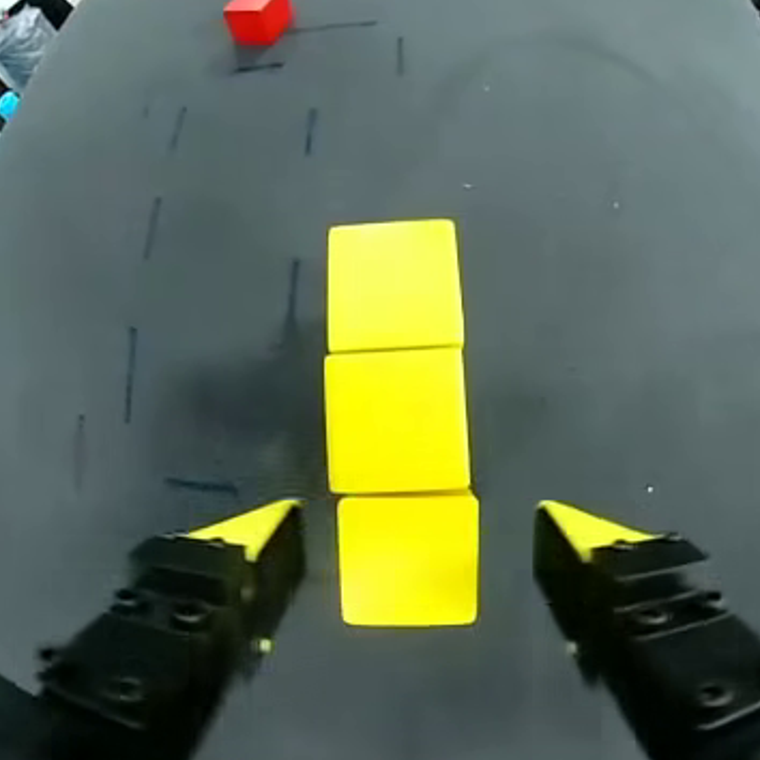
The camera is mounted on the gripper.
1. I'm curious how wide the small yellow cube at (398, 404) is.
3 cm
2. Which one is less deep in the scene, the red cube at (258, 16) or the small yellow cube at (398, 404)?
the small yellow cube
